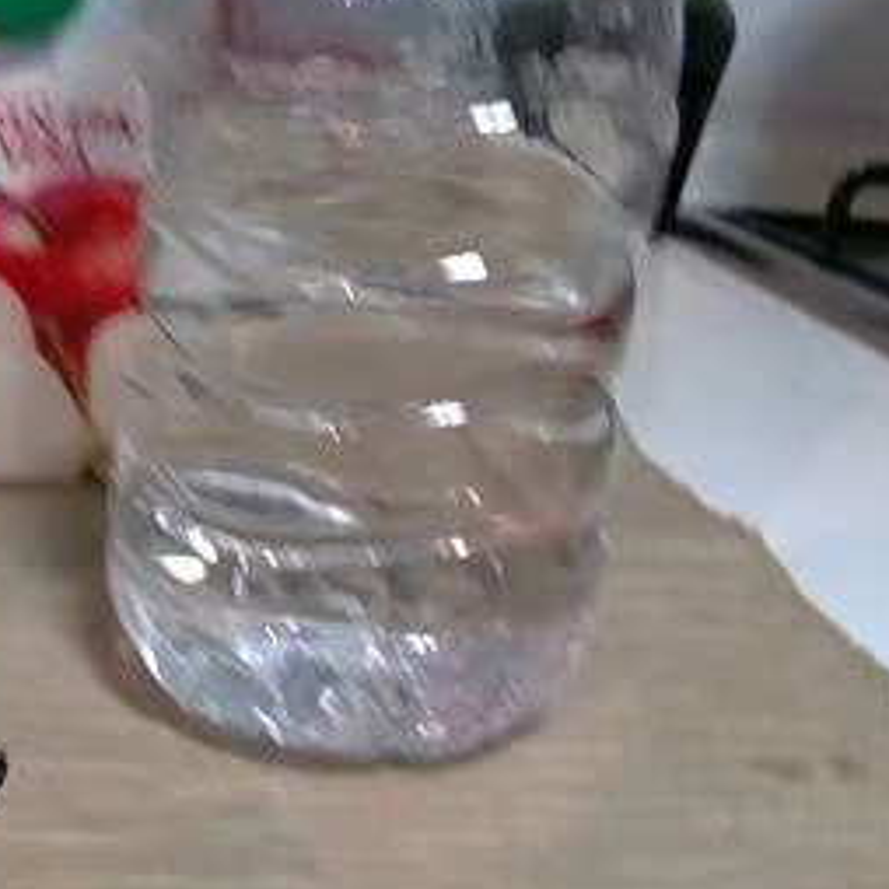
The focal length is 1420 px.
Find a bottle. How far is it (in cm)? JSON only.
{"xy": [418, 5], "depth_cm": 14.1}
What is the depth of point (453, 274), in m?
0.152
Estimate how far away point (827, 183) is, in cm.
64.6
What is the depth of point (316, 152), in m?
0.148
